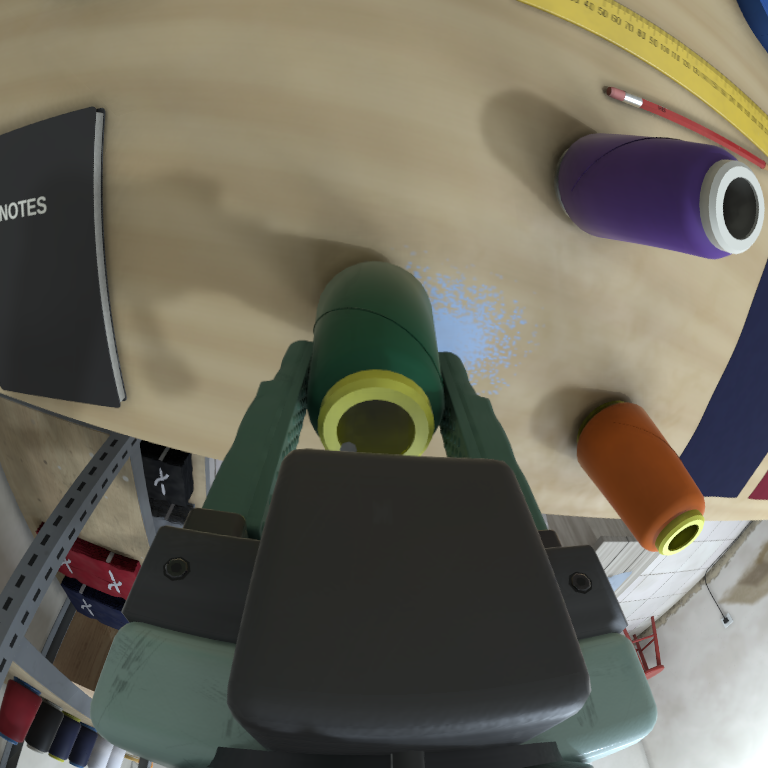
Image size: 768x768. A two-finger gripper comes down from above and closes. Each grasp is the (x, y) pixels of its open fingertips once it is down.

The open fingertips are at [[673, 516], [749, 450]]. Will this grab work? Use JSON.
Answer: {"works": false, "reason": "finger_hits_object"}

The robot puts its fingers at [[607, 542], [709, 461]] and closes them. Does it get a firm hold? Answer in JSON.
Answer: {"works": true}

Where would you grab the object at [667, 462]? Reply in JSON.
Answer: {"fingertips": [[613, 534], [700, 462]]}

